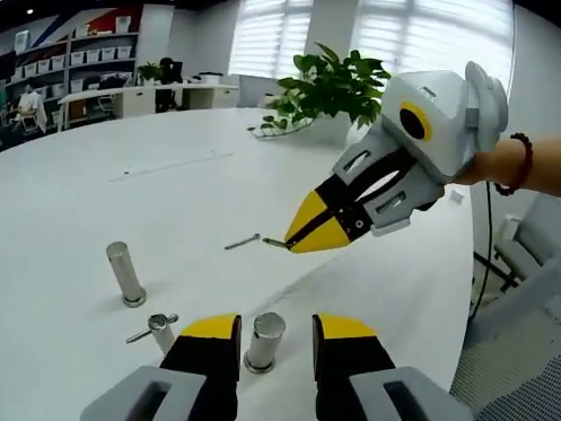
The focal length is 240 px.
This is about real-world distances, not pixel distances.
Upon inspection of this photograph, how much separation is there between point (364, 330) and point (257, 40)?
4221 millimetres

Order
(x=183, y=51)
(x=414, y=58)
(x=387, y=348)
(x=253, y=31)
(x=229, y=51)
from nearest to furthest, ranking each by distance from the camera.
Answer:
(x=387, y=348)
(x=414, y=58)
(x=253, y=31)
(x=229, y=51)
(x=183, y=51)

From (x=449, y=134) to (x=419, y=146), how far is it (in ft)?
0.105

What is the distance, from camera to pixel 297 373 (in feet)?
0.541

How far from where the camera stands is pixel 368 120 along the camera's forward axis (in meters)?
0.850

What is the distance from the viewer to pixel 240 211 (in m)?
0.354

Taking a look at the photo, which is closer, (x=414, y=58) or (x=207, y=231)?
(x=207, y=231)

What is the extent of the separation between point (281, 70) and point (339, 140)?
112.06 inches

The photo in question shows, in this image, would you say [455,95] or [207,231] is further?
[207,231]

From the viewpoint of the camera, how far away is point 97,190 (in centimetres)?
32.8

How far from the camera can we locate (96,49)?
2.806 metres

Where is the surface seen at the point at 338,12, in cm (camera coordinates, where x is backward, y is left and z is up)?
(-209.3, -72.2, 237.8)

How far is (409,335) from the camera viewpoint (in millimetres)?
206

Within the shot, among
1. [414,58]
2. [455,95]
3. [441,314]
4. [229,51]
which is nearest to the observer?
[455,95]

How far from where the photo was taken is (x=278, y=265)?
273 mm

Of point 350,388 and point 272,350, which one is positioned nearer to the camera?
point 350,388

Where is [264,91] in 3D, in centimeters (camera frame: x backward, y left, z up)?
(-158.6, 10.9, 86.1)

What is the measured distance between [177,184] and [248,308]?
0.270m

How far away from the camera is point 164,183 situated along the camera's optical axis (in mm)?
386

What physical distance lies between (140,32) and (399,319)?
5.789 meters

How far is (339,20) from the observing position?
2129mm

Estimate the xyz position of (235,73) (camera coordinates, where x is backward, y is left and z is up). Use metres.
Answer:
(-3.701, 0.781, 2.427)

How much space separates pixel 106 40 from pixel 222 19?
8.058 feet
